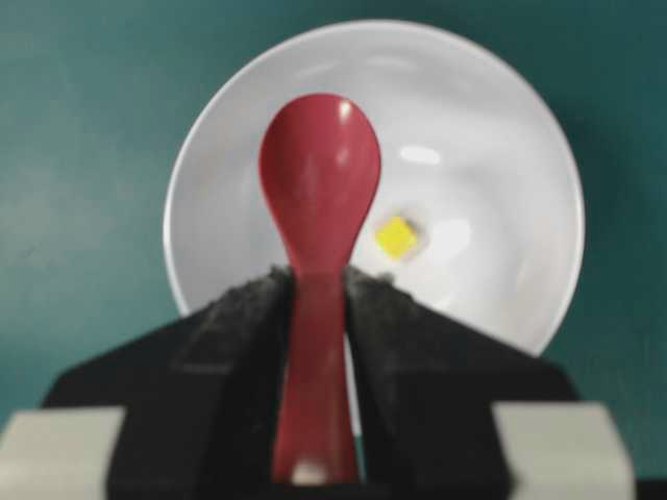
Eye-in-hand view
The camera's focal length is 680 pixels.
The distance from the camera to the point at (660, 342) is 28.9 cm.
Depth comparison of the yellow hexagonal prism block at (396, 235) and the point at (226, 404): the farther is the yellow hexagonal prism block at (396, 235).
Of the point at (232, 480) and the point at (140, 324), the one sitting further away is the point at (140, 324).
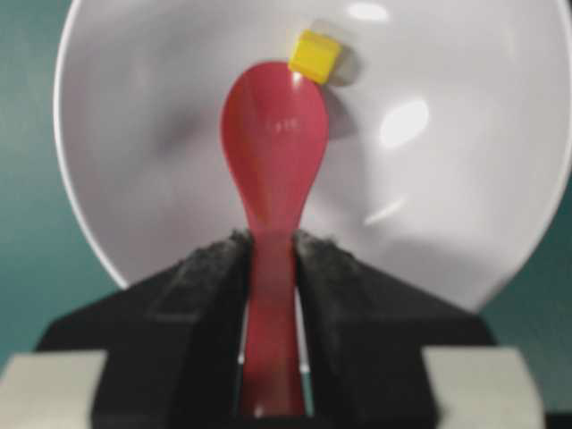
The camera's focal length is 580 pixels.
The distance from the camera to the point at (353, 307) is 9.6 cm.
Depth comparison of the point at (520, 410) and the pink-red spoon at (271, 152): the farther is the pink-red spoon at (271, 152).
Of the point at (76, 79) and the point at (40, 139), the one sitting further away is the point at (40, 139).
